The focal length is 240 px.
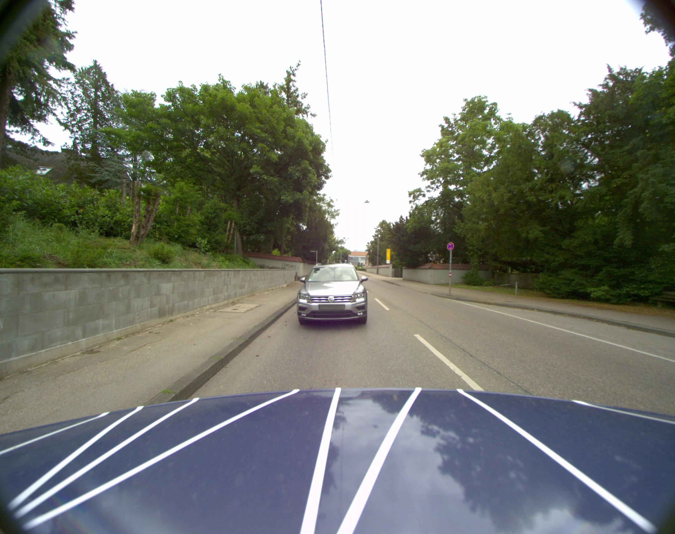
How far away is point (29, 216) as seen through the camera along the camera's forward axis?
602cm

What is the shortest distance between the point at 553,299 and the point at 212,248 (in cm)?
1808

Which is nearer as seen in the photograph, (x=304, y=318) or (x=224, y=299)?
(x=304, y=318)

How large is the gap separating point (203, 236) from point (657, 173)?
1803 centimetres

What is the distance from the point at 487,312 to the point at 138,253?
12596 mm

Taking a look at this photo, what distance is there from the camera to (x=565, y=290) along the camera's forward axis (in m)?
11.9

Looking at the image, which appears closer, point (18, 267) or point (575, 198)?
point (18, 267)

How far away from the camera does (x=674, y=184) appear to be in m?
7.90

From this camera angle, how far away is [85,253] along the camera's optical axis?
5.73 meters

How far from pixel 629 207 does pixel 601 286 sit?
4.31 m

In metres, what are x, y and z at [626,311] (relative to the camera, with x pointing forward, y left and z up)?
(9.38, -11.40, -1.65)

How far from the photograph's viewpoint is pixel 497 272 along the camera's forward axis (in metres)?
20.1

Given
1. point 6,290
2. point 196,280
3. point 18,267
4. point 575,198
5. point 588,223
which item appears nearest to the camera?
point 6,290

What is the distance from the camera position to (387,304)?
998 centimetres

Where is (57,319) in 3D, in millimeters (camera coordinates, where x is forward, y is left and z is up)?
(3298, 3913, -685)

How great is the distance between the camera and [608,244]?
10873 mm

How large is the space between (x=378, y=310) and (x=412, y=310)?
50.8 inches

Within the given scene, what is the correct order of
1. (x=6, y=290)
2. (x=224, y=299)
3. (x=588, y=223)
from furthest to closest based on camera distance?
(x=588, y=223) → (x=224, y=299) → (x=6, y=290)

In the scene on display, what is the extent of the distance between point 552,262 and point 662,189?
19.2 ft

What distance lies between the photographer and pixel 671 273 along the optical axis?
30.9 ft

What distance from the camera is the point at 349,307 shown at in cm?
582

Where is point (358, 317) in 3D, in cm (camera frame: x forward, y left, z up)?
(580, -47, -118)

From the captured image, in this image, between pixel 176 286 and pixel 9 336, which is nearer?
pixel 9 336
